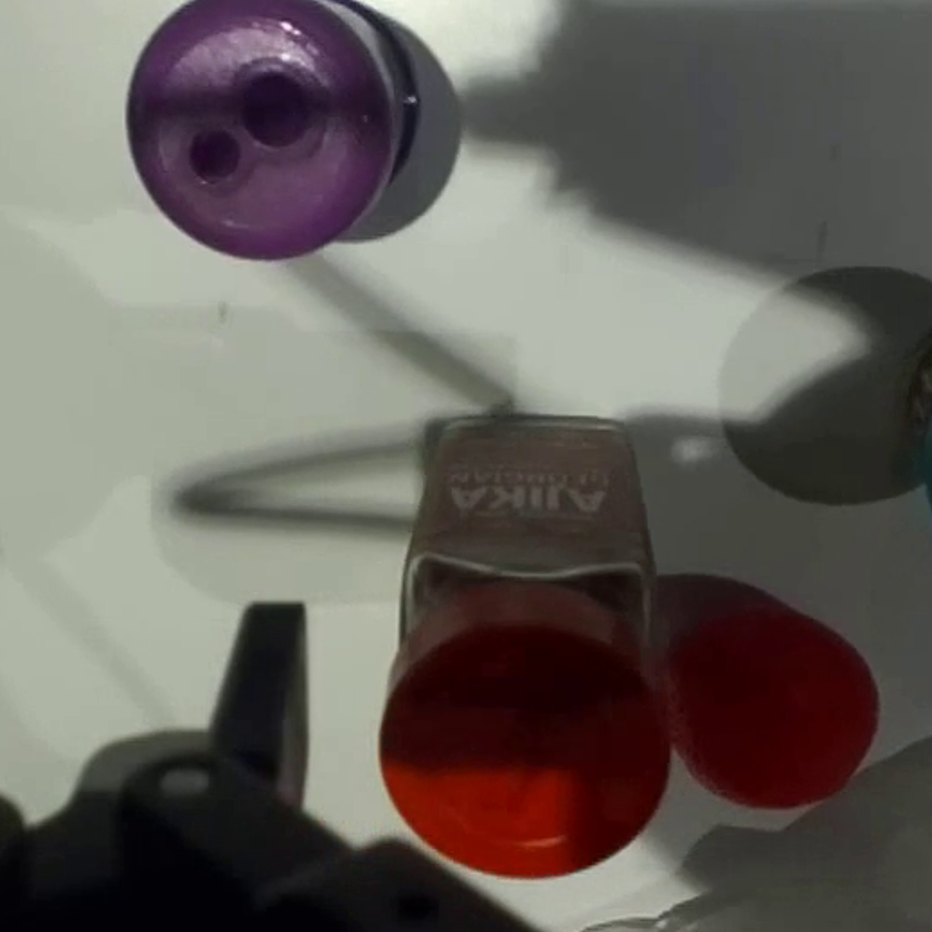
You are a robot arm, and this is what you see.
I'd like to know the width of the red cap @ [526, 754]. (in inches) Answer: 1.7 in
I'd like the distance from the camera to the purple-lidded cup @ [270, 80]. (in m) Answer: 0.213 m
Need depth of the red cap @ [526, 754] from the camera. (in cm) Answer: 19.7 cm
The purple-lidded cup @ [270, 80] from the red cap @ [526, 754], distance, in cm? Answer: 11.4 cm
